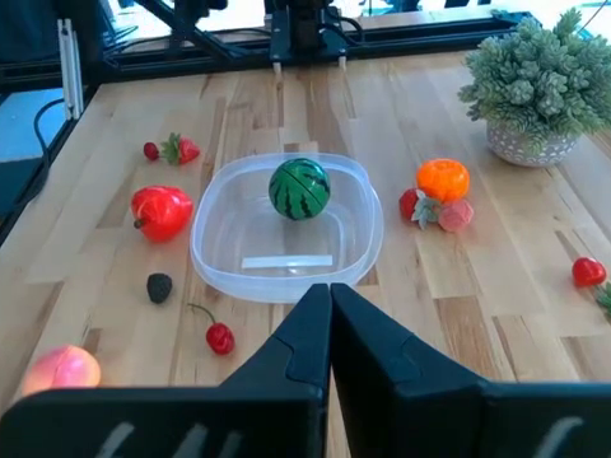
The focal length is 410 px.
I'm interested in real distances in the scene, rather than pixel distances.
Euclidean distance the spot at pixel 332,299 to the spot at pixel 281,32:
734 mm
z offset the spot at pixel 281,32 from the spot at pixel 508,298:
365 mm
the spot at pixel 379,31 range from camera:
740 mm
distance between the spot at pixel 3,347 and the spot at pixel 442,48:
741 mm
